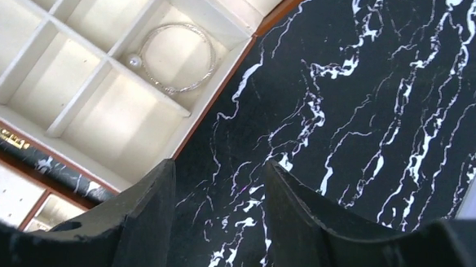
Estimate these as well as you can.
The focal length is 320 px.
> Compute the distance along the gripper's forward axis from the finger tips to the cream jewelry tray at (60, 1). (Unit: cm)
15.3 centimetres.
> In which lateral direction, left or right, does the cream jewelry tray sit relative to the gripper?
Left.
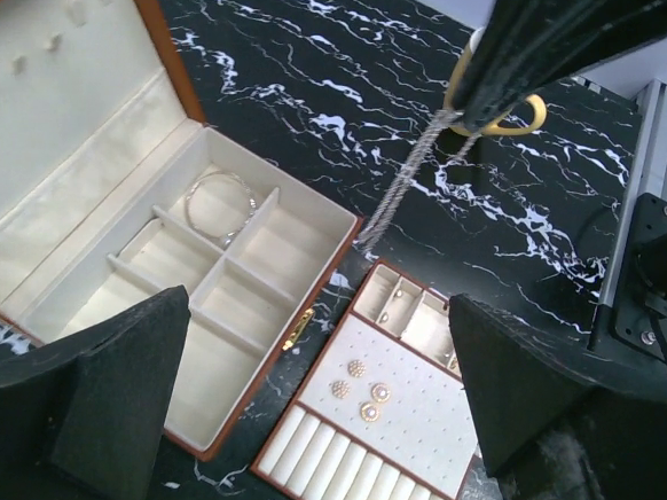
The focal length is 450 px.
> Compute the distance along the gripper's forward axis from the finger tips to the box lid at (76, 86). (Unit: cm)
20.1 centimetres.
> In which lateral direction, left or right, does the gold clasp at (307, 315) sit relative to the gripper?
Left.
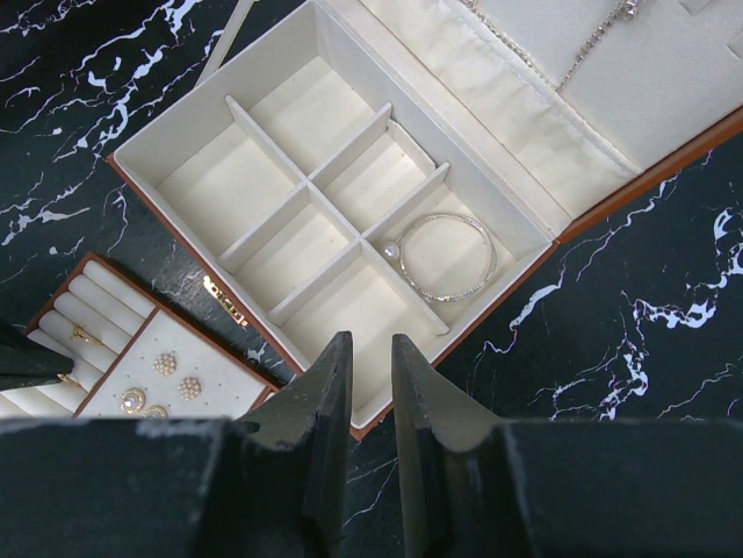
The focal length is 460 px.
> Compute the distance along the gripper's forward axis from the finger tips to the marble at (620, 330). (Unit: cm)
11.0 centimetres.
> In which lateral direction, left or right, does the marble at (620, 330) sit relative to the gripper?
Right.
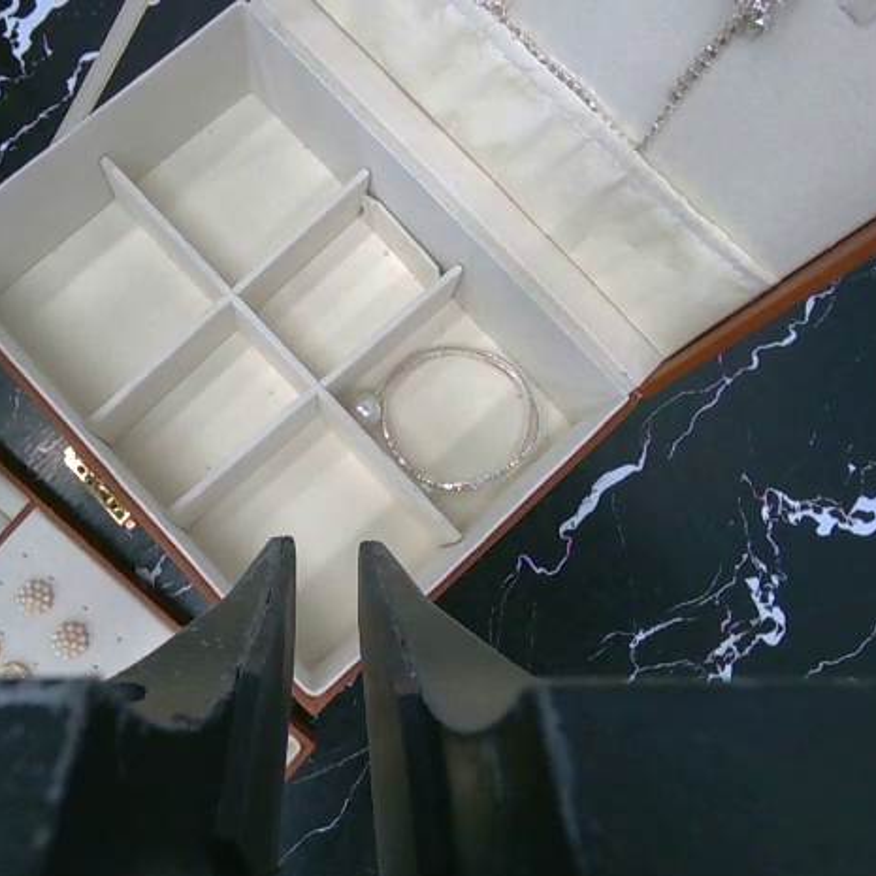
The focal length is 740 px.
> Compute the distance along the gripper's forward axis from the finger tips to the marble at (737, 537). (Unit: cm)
10.8 centimetres.
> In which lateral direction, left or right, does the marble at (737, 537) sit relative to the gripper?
Right.
